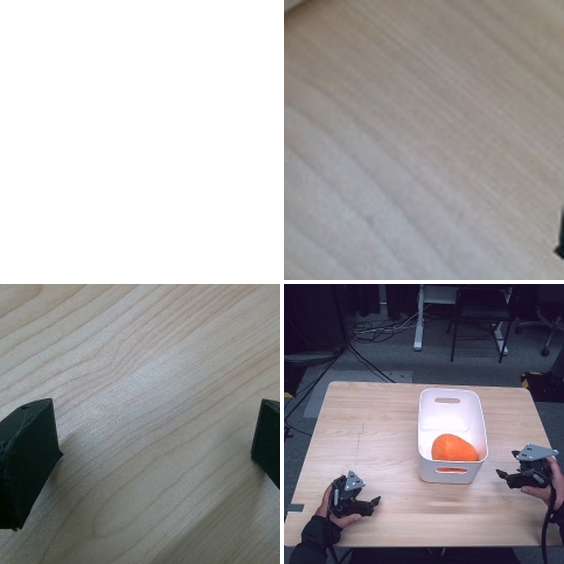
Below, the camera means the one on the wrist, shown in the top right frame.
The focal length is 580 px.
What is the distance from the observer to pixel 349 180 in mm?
192

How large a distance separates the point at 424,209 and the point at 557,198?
0.052 meters

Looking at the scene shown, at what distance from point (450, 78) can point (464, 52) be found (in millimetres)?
15

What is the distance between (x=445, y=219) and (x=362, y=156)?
0.114 ft

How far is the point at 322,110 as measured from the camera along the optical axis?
201mm

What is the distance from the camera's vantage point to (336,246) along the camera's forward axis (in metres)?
0.180

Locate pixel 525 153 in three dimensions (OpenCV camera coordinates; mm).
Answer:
(36, 5, 224)

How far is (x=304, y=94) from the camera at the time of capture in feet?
0.659

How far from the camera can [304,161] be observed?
0.189m

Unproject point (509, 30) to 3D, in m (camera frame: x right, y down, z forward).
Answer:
(0.034, -0.046, 0.250)

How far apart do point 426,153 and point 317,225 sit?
4.9 cm

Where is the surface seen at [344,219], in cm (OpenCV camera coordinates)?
(-2.6, 2.6, 18.5)

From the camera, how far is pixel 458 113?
0.221 metres

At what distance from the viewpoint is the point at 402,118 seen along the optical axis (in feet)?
0.693

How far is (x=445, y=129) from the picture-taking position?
0.216m

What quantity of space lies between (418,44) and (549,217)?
0.080m

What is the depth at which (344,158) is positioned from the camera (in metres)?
0.195
